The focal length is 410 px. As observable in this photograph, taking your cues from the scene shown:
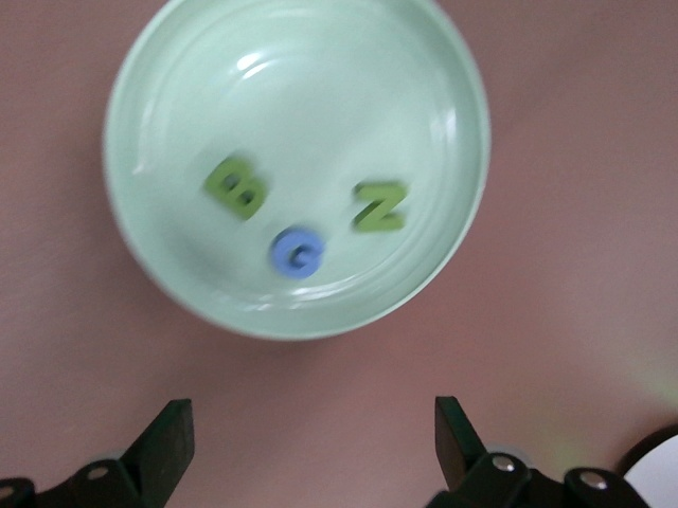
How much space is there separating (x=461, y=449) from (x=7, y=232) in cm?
23.7

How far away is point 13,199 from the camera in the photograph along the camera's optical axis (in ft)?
0.671

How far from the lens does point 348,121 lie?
22.8 cm

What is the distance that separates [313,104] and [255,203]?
6.2cm

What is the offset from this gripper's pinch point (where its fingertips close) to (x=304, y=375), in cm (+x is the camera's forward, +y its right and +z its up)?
(13.2, -1.6, -2.7)

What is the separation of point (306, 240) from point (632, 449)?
0.463 meters

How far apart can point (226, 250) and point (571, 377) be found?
330 mm

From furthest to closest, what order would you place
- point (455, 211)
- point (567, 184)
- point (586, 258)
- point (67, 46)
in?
1. point (586, 258)
2. point (567, 184)
3. point (455, 211)
4. point (67, 46)

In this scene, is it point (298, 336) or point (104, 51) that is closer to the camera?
point (104, 51)

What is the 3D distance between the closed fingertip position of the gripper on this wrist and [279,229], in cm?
11.2

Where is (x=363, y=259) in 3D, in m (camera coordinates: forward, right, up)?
(0.263, 0.014, -0.003)

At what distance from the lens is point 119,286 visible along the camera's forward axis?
236 mm

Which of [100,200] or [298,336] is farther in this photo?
[298,336]

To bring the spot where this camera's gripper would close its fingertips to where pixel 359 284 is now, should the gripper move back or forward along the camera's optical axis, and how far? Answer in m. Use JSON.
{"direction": "forward", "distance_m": 0.100}

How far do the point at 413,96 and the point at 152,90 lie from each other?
135 millimetres

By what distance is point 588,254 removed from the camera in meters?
0.316

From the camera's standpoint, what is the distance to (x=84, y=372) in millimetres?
252

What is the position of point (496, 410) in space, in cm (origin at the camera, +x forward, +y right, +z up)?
(36.6, 13.9, -13.9)

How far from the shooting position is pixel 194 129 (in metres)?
0.209

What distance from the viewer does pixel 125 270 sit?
233 millimetres

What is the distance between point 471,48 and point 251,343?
226 millimetres

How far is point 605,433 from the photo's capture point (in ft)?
1.400

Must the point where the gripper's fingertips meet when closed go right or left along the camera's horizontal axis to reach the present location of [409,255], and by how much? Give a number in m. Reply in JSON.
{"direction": "right", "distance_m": 0.054}

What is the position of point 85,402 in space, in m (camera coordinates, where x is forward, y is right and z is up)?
(0.261, -0.165, -0.095)

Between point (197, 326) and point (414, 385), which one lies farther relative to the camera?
point (414, 385)

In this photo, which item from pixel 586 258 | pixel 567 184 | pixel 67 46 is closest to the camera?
pixel 67 46

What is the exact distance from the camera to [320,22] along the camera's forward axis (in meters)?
0.202
